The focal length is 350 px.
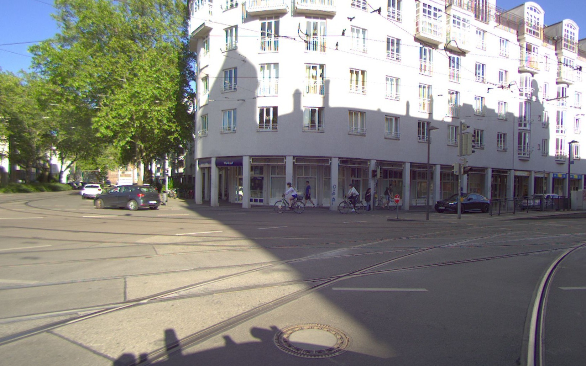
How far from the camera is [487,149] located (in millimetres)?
30483

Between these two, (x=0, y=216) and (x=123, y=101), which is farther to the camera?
(x=123, y=101)

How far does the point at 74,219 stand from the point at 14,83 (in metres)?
44.2

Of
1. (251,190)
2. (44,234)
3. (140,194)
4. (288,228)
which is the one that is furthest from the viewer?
(251,190)

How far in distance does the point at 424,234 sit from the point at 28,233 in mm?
9428

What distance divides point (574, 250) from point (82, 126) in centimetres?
4704

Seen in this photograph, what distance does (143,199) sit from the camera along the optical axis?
19.9 m

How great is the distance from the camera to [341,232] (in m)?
9.61

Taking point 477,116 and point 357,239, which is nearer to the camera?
point 357,239

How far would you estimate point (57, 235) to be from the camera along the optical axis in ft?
23.5

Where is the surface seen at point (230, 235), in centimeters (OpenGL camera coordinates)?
(-144, -116, -819)

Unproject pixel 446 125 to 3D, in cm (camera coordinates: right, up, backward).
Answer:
(1256, 455, -2824)

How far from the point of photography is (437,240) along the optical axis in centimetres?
821

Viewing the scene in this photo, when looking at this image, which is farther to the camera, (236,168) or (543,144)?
(543,144)

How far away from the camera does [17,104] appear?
135 ft

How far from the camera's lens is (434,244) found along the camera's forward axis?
758cm

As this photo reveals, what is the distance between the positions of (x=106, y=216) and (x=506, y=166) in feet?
108

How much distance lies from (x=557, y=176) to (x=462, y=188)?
50.4ft

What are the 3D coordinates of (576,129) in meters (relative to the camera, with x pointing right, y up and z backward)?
(31.48, 5.70, -37.77)

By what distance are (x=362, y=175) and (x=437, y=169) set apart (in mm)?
5971

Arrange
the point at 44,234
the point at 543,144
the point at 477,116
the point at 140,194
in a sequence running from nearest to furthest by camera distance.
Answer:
the point at 44,234 → the point at 140,194 → the point at 477,116 → the point at 543,144

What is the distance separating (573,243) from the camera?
27.4 feet

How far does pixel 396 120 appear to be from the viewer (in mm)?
25702
